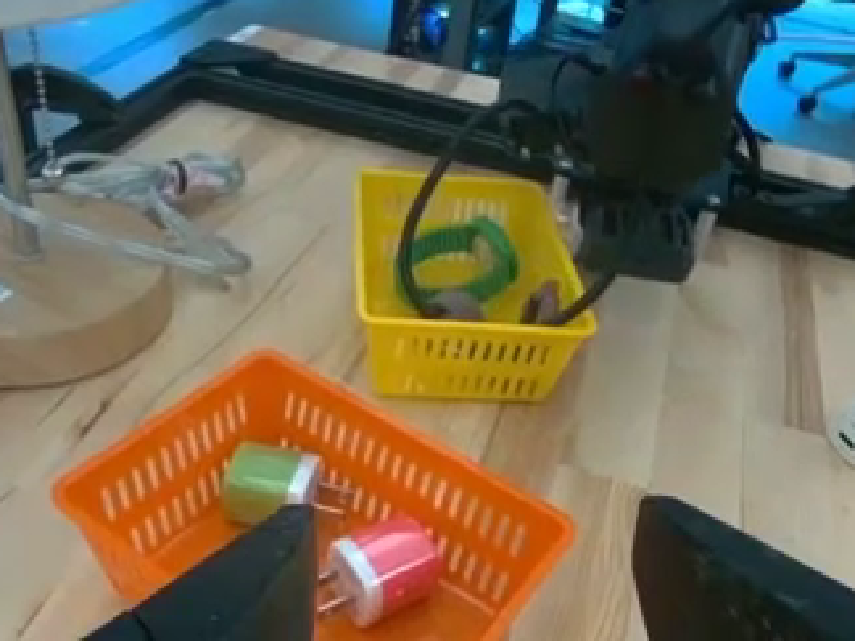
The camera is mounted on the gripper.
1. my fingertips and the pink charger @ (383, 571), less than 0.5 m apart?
yes
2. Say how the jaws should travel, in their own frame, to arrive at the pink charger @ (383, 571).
left by 0.020 m, down by 0.117 m, forward by 0.177 m
